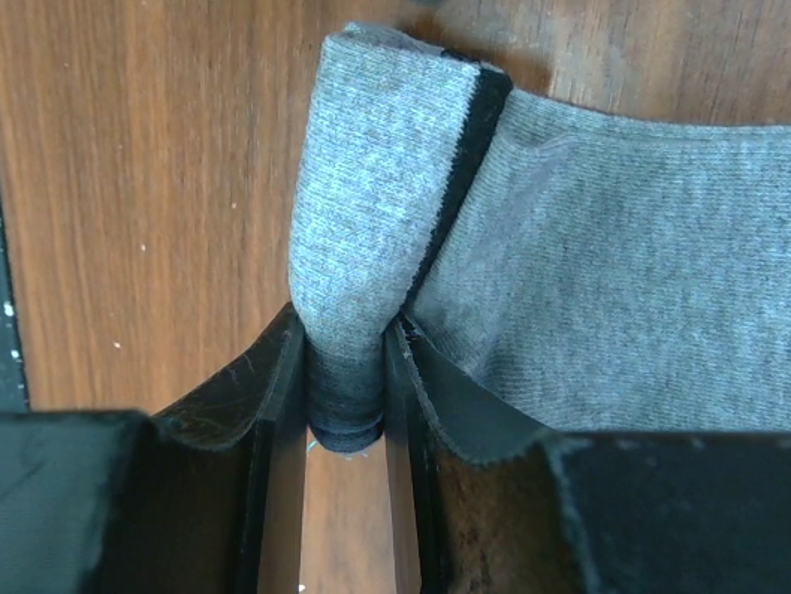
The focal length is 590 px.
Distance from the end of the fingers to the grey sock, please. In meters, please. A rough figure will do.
0.06m
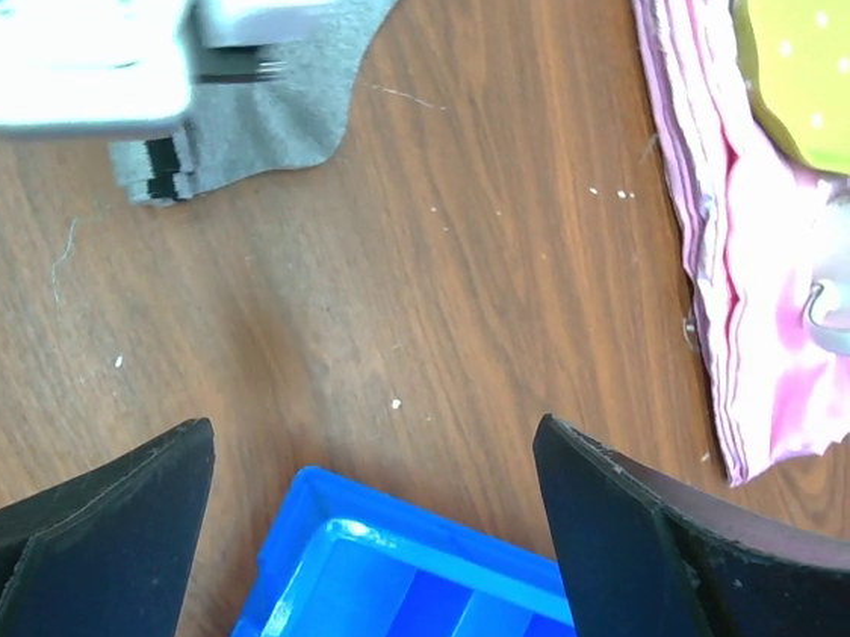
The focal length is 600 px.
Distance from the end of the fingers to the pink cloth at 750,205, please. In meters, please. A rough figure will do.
0.30m
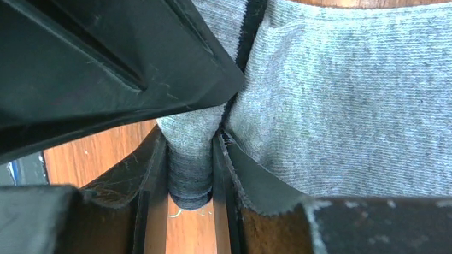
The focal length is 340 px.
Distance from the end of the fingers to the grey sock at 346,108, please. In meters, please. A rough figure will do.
0.07m
